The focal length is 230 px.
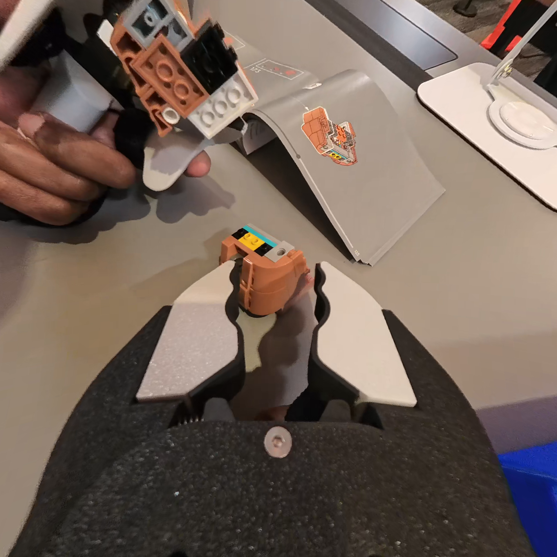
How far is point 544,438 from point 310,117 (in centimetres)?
28.1

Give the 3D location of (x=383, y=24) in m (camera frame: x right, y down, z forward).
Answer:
(0.158, -0.382, 0.351)

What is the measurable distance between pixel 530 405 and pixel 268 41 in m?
0.457

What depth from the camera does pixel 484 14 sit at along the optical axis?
2.468 metres

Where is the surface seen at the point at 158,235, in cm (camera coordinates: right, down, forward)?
(-9.4, -3.3, 18.2)

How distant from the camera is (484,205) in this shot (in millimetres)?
233

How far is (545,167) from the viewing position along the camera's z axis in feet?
0.848

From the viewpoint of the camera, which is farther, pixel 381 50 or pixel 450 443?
pixel 381 50

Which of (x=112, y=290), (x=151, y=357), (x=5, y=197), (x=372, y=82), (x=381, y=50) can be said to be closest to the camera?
(x=151, y=357)

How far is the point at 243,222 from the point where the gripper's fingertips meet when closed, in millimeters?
70

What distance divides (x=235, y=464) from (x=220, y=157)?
23.4 centimetres

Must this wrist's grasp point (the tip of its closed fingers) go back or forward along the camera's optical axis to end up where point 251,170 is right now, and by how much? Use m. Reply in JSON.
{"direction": "forward", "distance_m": 0.073}

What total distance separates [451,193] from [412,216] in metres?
0.062

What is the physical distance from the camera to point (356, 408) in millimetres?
65

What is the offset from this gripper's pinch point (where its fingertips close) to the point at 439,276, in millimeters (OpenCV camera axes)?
(135, 6, 52)

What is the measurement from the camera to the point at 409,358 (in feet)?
0.242

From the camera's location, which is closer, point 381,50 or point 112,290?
point 112,290

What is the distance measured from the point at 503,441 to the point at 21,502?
0.279 metres

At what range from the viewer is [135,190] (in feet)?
0.640

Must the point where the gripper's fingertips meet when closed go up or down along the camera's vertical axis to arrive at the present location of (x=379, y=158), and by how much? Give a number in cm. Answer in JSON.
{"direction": "up", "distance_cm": 9.9}

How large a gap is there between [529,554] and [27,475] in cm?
20.0

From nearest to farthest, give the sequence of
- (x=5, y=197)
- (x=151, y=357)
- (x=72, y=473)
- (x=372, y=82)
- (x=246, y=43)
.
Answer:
(x=72, y=473) < (x=151, y=357) < (x=5, y=197) < (x=372, y=82) < (x=246, y=43)

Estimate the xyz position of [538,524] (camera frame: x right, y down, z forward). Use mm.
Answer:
(120, 113, 108)

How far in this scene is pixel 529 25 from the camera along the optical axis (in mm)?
1022

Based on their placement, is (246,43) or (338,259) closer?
(338,259)

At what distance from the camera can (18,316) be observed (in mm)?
150

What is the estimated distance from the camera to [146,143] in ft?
0.483
